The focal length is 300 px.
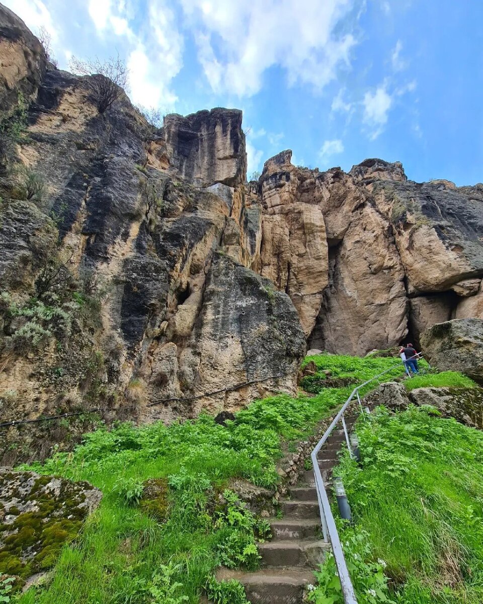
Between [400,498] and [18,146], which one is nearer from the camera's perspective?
[400,498]

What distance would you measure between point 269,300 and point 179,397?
17.7 ft

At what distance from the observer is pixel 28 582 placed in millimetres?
3049

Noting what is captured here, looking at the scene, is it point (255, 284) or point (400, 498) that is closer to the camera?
point (400, 498)

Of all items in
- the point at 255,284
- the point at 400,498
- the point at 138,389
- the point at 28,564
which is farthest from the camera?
the point at 255,284

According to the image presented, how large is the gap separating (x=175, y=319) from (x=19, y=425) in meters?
6.18

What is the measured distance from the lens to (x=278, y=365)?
11.8 meters

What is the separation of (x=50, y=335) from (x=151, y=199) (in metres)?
7.68

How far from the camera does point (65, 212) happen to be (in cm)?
1063

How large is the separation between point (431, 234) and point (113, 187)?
70.0 feet

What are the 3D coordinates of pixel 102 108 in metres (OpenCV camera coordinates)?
(-6.81, -9.45, 14.69)

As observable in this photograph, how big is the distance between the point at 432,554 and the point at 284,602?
1.78 meters

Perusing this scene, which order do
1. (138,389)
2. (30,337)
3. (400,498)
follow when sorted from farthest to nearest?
(138,389), (30,337), (400,498)

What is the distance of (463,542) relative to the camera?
357 centimetres

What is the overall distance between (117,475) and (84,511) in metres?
1.31

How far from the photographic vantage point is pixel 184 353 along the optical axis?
460 inches

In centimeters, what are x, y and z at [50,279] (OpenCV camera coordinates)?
(-538, -63, 844)

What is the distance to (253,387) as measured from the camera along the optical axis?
11234 mm

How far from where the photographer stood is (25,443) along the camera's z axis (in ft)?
21.7

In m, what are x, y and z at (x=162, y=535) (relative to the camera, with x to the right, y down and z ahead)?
(-1.06, 3.15, 4.04)

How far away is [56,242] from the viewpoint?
9.33 meters

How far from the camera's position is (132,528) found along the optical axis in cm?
404

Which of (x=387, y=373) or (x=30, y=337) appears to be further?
(x=387, y=373)
